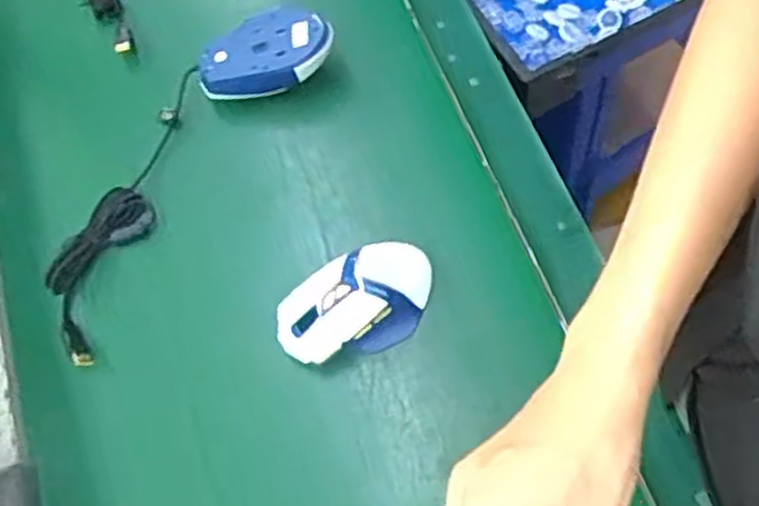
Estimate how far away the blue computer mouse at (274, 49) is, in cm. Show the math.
Opposite edges: (197, 73), (334, 36)
True span ≈ 12.3 cm
Span in the image = √((334 - 197)² + (73 - 36)²) = 142 px
Focal length ≈ 810 px
Distance from the camera = focal length · true span / span in the image = 810 · 12.3 / 142 = 70.2 cm
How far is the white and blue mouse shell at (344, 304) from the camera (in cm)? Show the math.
Opposite edges: (277, 338), (432, 274)
True span ≈ 12.6 cm
Span in the image = √((432 - 277)² + (338 - 274)²) = 168 px
Distance from the camera = focal length · true span / span in the image = 810 · 12.6 / 168 = 60.8 cm
